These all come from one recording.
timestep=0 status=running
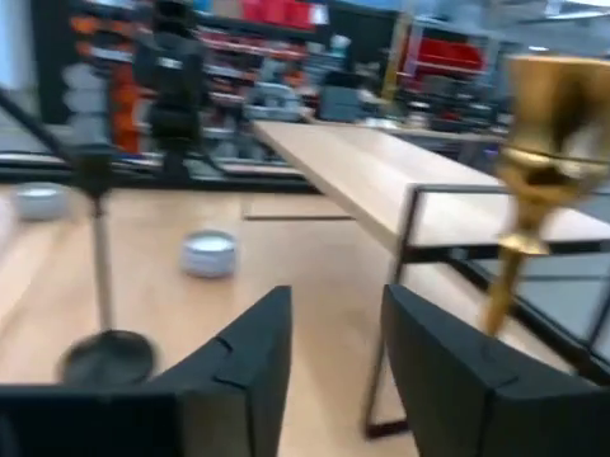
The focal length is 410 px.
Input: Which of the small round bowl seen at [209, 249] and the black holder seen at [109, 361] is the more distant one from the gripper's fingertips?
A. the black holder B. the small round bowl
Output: B
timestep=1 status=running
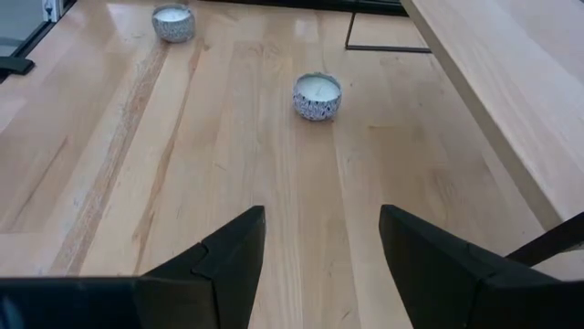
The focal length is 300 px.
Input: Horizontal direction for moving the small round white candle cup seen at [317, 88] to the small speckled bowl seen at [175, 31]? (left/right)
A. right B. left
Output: B
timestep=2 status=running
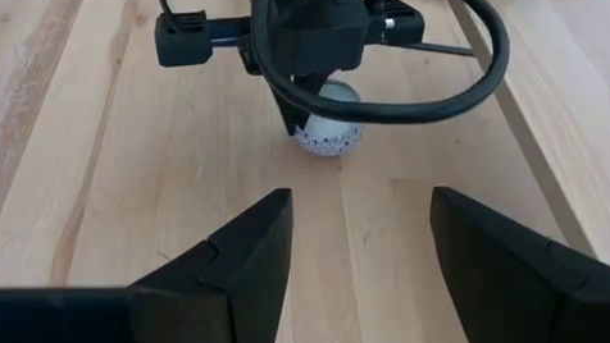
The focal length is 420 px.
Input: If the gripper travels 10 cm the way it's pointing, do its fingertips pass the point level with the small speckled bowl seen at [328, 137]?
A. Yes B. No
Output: B
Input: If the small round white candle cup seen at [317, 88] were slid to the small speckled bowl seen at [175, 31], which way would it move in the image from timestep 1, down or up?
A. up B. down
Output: A
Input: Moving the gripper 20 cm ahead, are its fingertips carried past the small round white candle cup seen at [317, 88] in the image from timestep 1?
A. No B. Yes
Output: A
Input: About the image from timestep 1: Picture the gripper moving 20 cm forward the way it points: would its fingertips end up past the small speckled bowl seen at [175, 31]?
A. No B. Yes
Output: A
